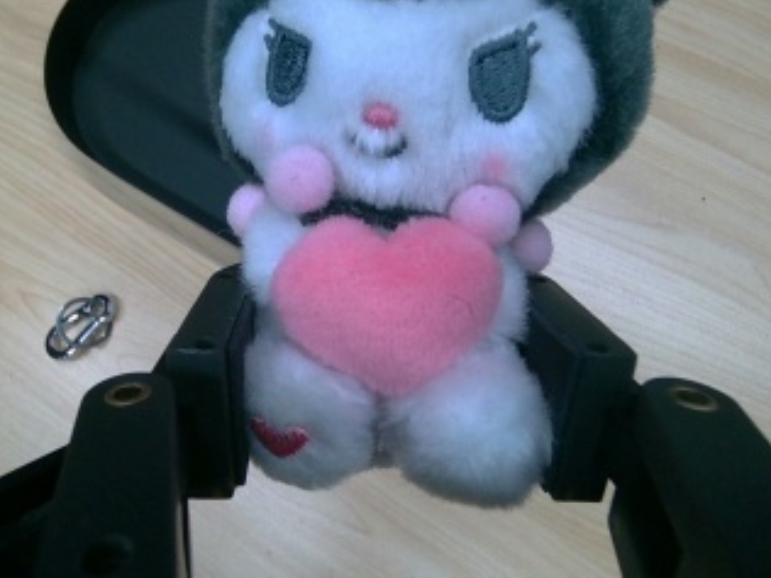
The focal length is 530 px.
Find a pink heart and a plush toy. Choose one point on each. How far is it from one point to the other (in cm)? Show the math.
Pink heart: pixel (386, 301), depth ≈ 7.0 cm
Plush toy: pixel (425, 110), depth ≈ 7.1 cm
Offset across the image ≈ 2.6 cm
Depth offset = 7.1 - 7.0 = 0.1 cm
Straight-line distance = √(offset across the image² + depth offset²) = √(2.6² + 0.1²) = 2.6 cm
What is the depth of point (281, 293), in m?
0.076
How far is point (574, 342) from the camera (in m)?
0.076
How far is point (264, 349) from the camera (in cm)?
8.3
